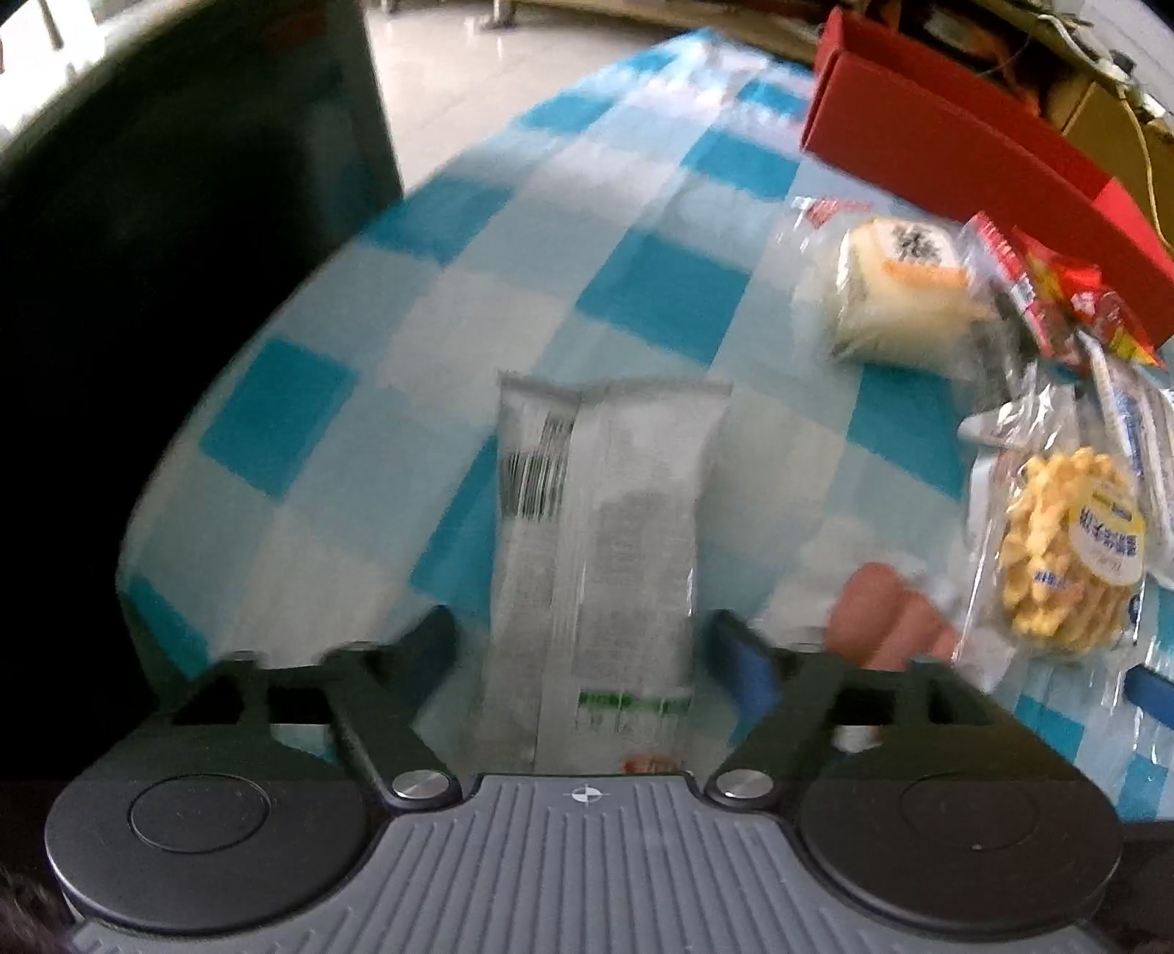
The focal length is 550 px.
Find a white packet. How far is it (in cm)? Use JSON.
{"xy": [601, 472], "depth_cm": 15.3}
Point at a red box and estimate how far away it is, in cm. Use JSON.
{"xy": [902, 117], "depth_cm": 19.5}
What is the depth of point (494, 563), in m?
0.16
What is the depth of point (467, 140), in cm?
66.0
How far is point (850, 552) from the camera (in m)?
0.17
